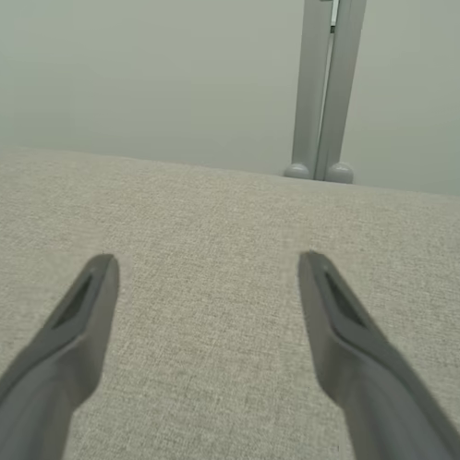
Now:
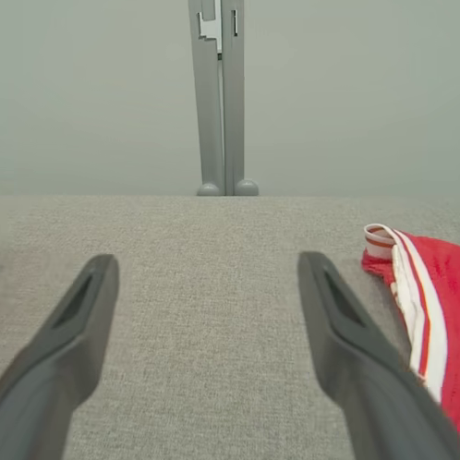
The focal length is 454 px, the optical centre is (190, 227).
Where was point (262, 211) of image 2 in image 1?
[382, 205]
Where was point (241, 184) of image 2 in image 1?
[334, 168]
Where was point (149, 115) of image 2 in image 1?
[242, 80]
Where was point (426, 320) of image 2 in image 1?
out of view
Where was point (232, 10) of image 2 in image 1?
out of view
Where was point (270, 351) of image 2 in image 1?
hidden
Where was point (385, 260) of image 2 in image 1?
out of view
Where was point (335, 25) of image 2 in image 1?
out of view
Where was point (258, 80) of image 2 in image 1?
[373, 51]
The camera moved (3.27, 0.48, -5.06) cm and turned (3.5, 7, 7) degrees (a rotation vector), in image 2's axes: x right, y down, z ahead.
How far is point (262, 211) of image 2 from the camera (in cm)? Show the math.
Match in image 1: (382, 205)
Lens distortion: small
Corrected for the turn = (382, 205) rotated by (-3.5, -7, -7) degrees = (317, 214)
Shift in x = 317 - 262 = 55 px
Pixels from centre = 317 - 190 = 127 px
Depth = (focal length * move right - pixels from centre * move ahead) / shift = (454 * 3.27 - 127 * (-5.06)) / 55 = (1484.58 - (-642.62)) / 55 = 2127.2 / 55 = 38.7 cm
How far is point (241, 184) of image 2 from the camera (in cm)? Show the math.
Match in image 1: (334, 168)
Lens distortion: small
Corrected for the turn = (334, 168) rotated by (-3.5, -7, -7) degrees = (268, 184)
Shift in x = 268 - 241 = 27 px
Pixels from centre = 268 - 190 = 78 px
Depth = (focal length * move right - pixels from centre * move ahead) / shift = (454 * 3.27 - 78 * (-5.06)) / 27 = (1484.58 - (-394.68)) / 27 = 1879.26 / 27 = 69.6 cm
